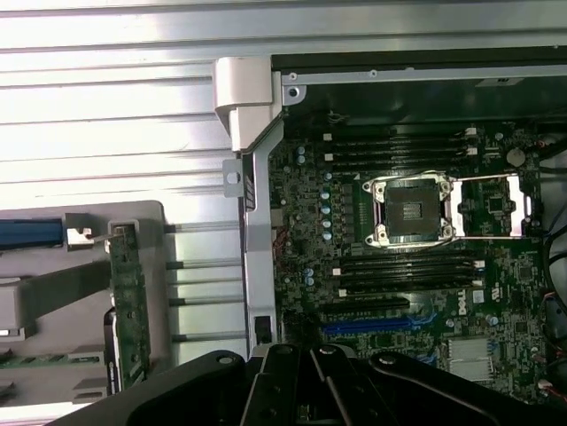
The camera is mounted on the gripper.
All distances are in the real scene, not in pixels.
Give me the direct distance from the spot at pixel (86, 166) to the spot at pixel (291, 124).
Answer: About 0.227 m apart.
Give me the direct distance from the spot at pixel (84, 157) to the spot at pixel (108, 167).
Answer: About 0.028 m apart.
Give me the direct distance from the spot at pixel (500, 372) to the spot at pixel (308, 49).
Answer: About 0.404 m apart.
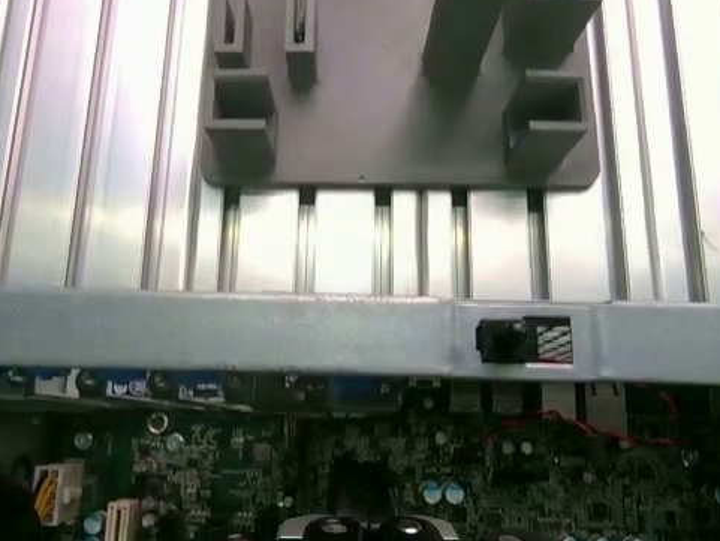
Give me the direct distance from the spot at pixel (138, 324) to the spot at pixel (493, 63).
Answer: About 0.271 m apart.
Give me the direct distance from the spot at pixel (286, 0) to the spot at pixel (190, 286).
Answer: About 0.156 m apart.
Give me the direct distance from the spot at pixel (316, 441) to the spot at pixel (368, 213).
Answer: About 0.120 m apart.
